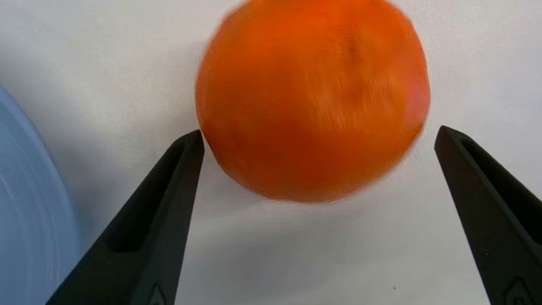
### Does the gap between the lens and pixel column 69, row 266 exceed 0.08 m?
yes

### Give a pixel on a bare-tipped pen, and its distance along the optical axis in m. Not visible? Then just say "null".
null

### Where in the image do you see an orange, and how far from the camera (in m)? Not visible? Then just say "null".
column 313, row 84, 0.080 m

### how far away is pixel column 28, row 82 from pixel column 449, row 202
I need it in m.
0.198 m

